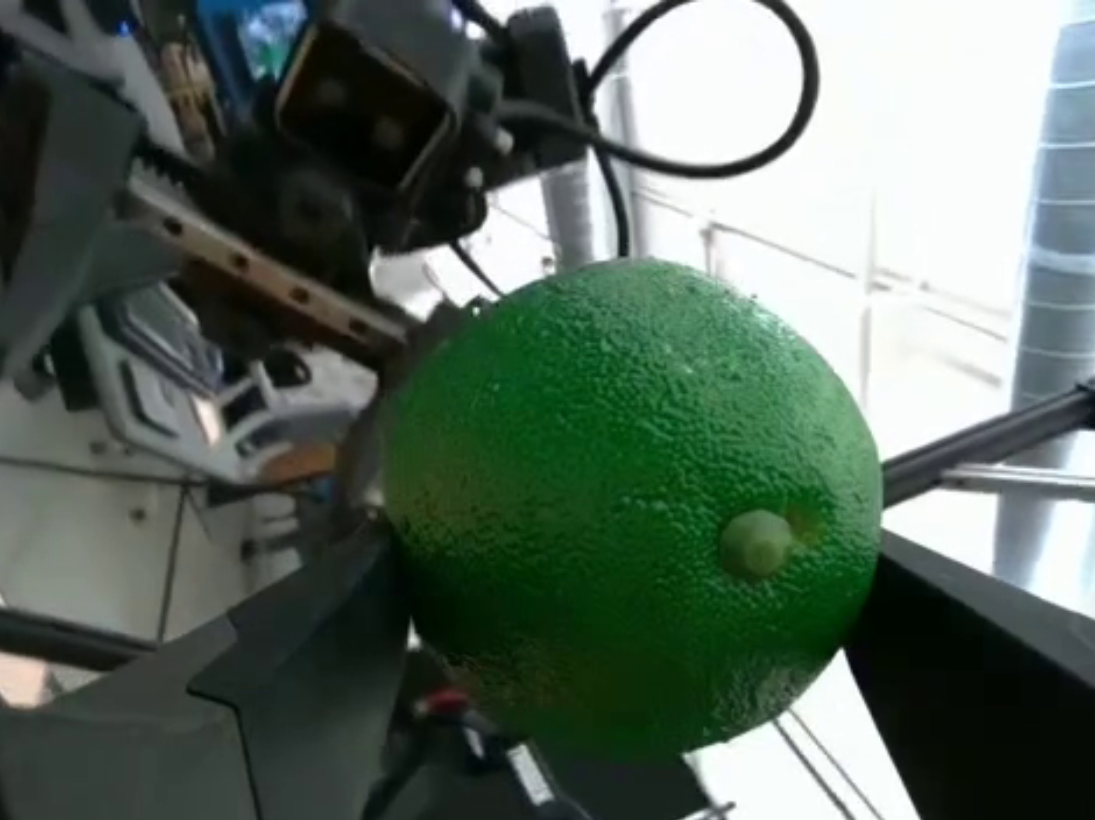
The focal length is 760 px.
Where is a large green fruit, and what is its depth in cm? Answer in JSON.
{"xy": [637, 474], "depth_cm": 8.0}
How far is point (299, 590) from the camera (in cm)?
8.0
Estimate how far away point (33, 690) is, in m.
0.61
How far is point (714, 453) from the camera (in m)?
0.08
